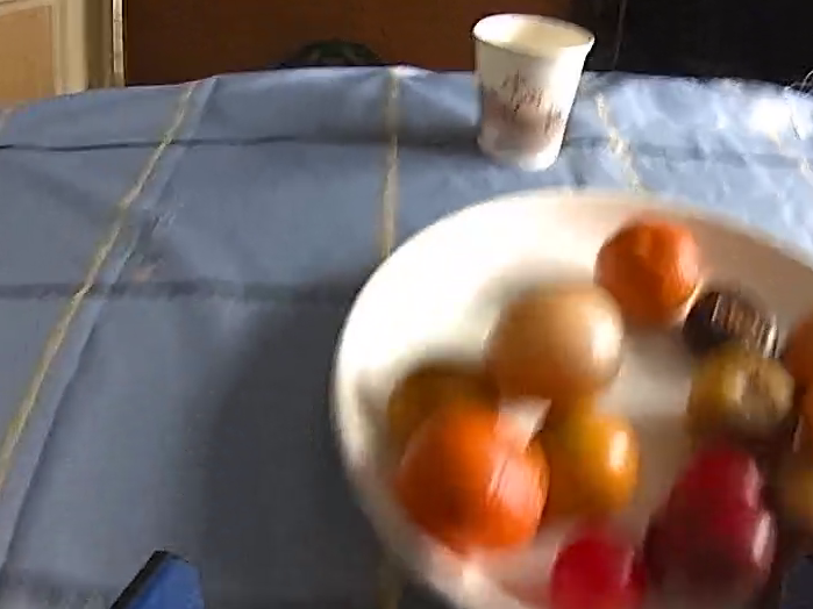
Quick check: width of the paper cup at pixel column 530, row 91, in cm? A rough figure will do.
6 cm
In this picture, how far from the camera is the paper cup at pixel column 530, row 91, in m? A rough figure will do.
0.41 m
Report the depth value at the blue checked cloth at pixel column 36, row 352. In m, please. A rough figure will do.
0.28 m
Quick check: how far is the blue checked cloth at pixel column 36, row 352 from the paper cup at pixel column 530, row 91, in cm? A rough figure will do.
31 cm
